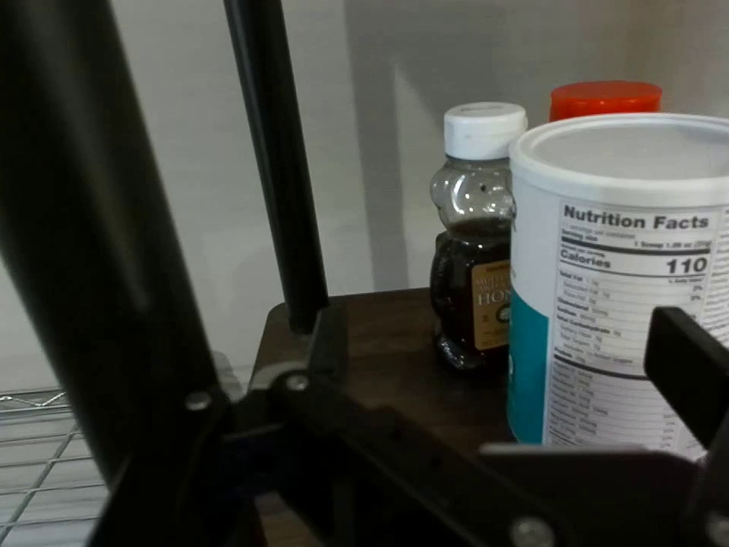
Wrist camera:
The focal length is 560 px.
Query: Which of these is closer to the viewer: pixel x=711, y=392 or the honey bear bottle at x=470, y=254?
Result: pixel x=711, y=392
Query: From the camera's point of view, is pixel x=75, y=389 or pixel x=525, y=384 farther away?
Result: pixel x=525, y=384
Query: So how far away from us is pixel x=96, y=434 in this picture?
Result: 117 mm
Query: How far does the camera sit from pixel x=396, y=355?
Result: 343 mm
